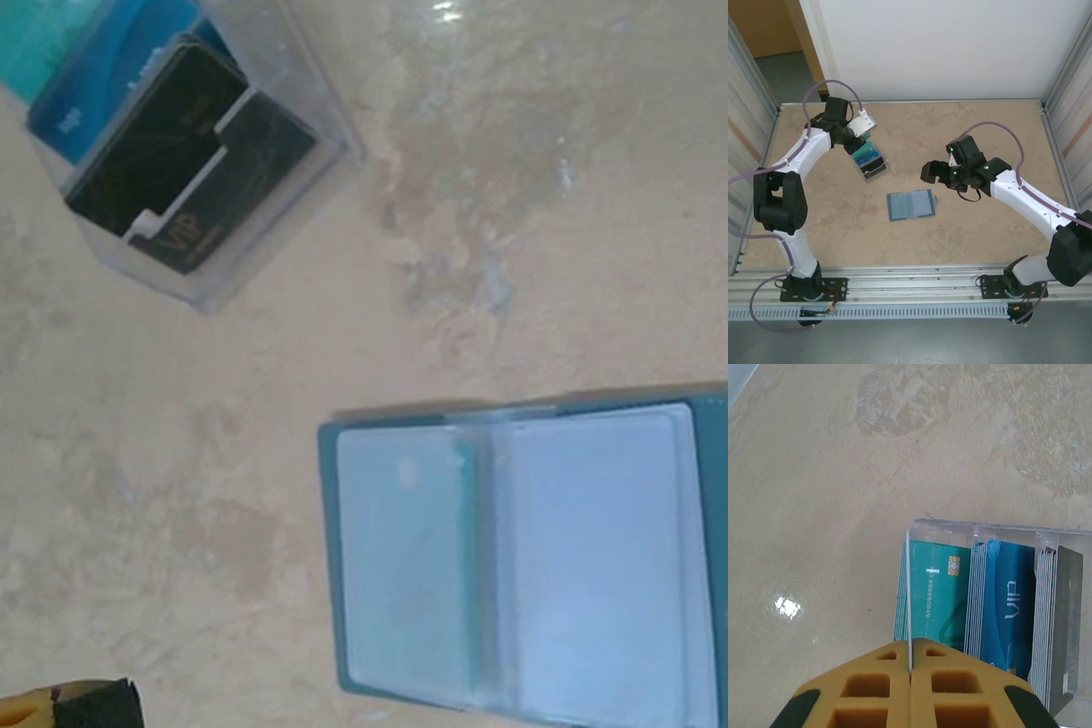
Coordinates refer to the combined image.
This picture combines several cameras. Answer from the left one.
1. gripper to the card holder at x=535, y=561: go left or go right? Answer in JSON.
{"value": "right"}
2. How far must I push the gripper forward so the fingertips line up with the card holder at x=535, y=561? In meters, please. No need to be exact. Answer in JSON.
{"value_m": 0.14}
